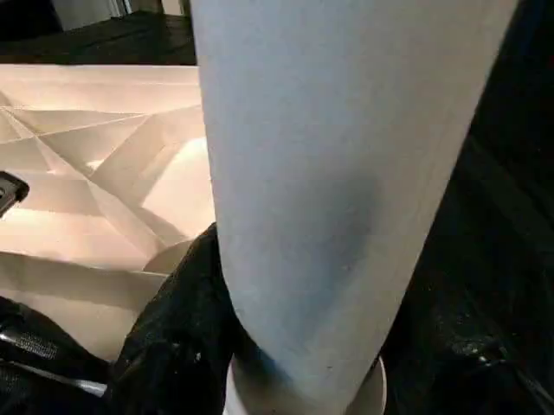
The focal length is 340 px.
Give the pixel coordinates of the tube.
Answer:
(347, 190)

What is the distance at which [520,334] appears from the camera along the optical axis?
19.2 centimetres
